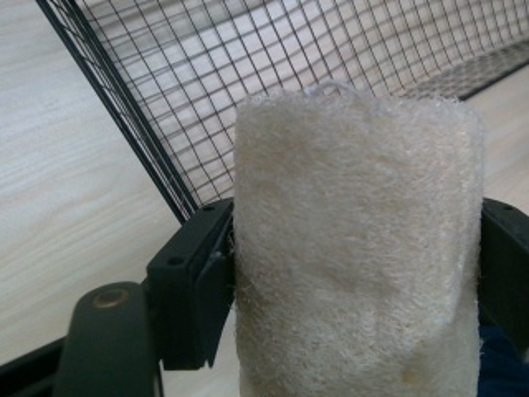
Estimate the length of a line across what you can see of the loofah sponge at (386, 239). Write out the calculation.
True size: about 5.6 cm
Edge pixels: (237, 239), (478, 239)
Apparent size = 478 - 237 = 241 px
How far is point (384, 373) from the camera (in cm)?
7.5
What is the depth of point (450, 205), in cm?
7.4
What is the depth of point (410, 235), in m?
0.072
